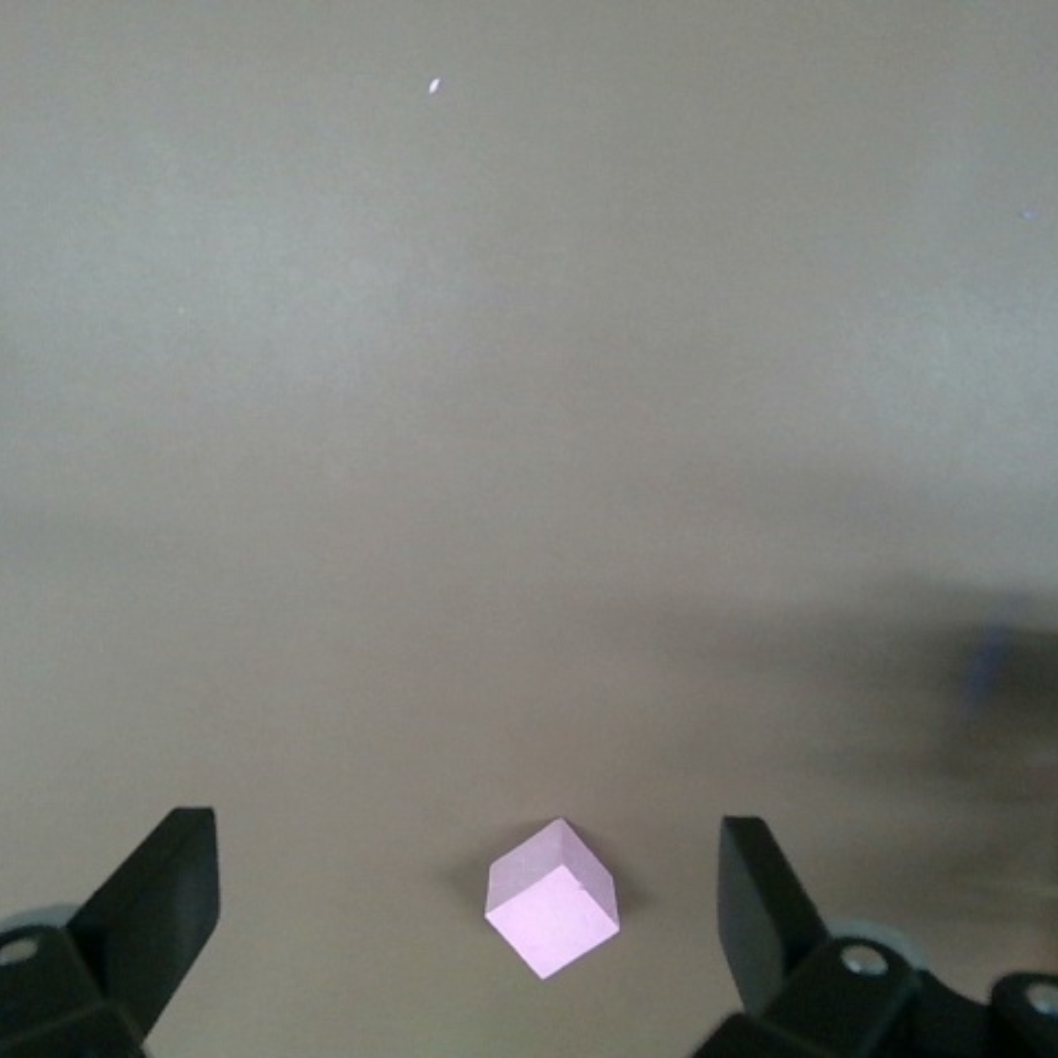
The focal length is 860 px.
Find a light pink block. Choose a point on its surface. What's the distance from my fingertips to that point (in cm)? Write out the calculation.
Where the fingertips would meet: at (469, 861), depth ≈ 16.4 cm
Light pink block: at (552, 904), depth ≈ 53.9 cm
Ahead = object depth − fingertip depth = 53.9 − 16.4 = 37.5 cm
Right of the fingertips ≈ 2.9 cm
Down from the fingertips ≈ 17.0 cm
Total distance = √(ahead² + right² + down²) = √(37.5² + 2.9² + 17.0²) = 41.3 cm
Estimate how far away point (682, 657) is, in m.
0.567
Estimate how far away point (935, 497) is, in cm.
54.1
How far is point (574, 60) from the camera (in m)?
0.498
